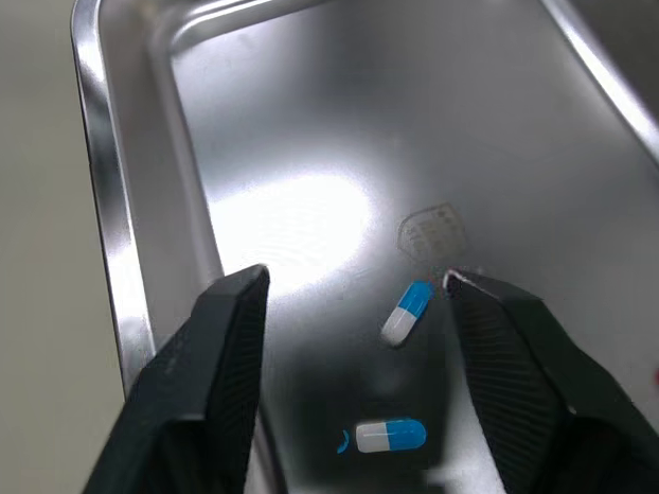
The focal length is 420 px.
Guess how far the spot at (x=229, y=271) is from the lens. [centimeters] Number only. 13.8
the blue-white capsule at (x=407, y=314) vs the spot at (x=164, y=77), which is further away spot at (x=164, y=77)
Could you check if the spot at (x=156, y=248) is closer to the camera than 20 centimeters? yes
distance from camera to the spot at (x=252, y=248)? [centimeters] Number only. 14.0
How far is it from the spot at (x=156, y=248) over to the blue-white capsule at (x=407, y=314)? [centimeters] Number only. 8.0
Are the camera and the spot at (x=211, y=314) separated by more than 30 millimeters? yes
